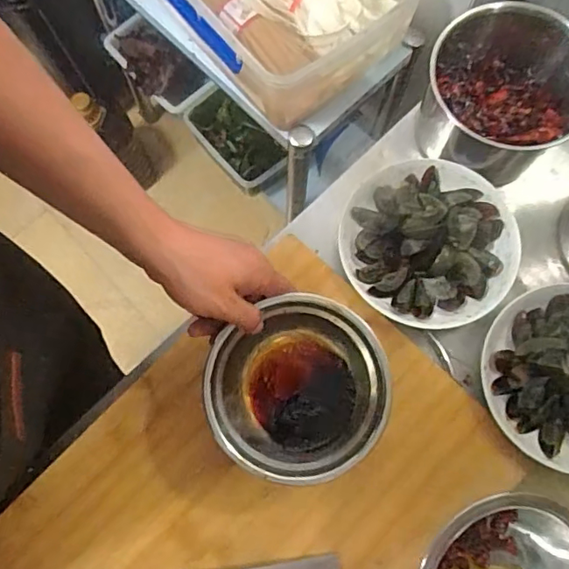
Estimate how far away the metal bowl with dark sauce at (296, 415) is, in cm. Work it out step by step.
Edge pixels: (297, 291), (297, 485)
Real size ≈ 16.5 cm
Size in pixels = 485 − 291 = 194 px
Focal length ≈ 550 px
Distance from the camera = focal length × real size ÷ size in pixels = 550 × 16.5 ÷ 194 = 46.8 cm
